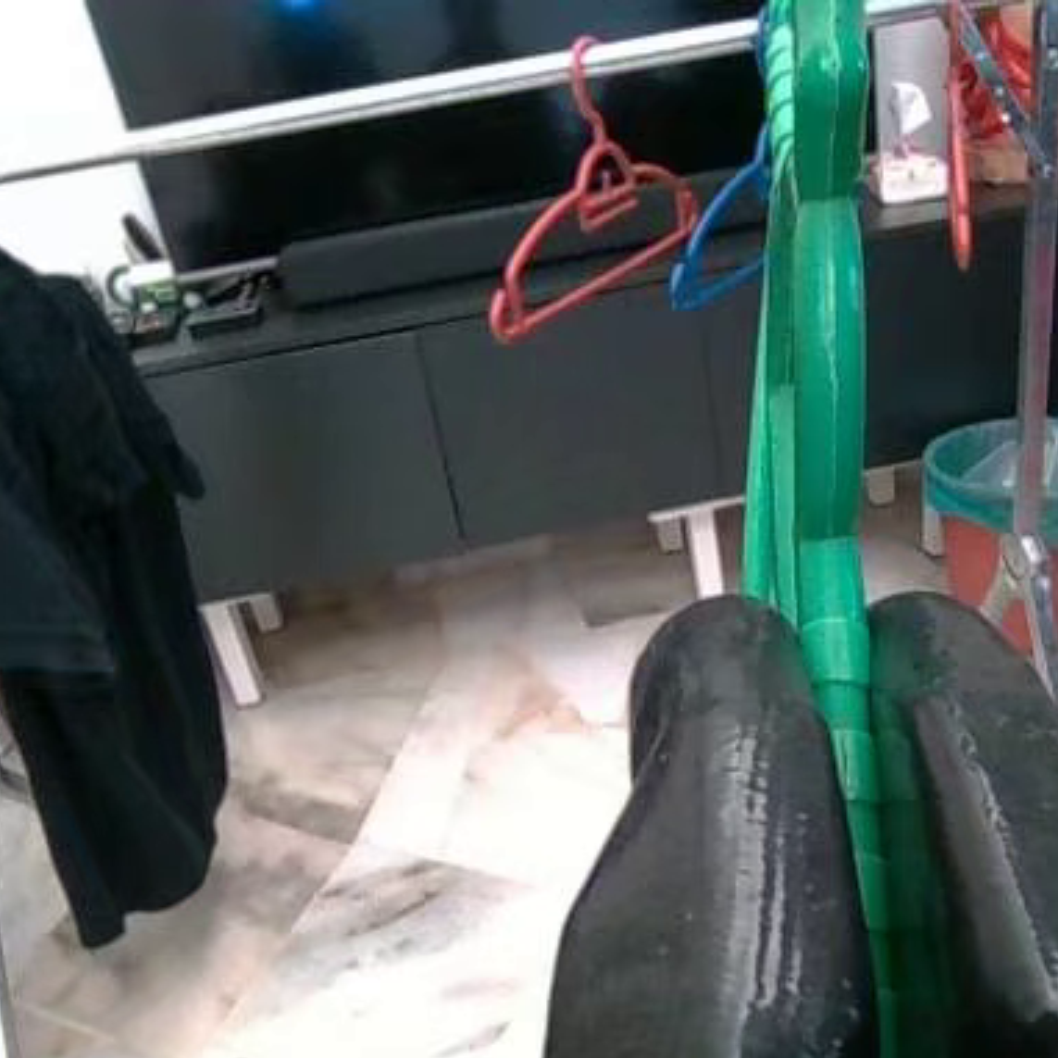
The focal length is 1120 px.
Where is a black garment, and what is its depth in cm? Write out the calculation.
Position in the image: (56, 459)
Edge pixels: (40, 276), (119, 932)
Size in pixels = sqrt((119 - 40)**2 + (932 - 276)**2) = 661 px
Real size ~ 56.9 cm
Distance from the camera = focal length * real size / size in pixels = 1120 * 56.9 / 661 = 96.4 cm
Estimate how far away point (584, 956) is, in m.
0.06
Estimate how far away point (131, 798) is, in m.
0.99
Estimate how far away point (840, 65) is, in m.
0.09
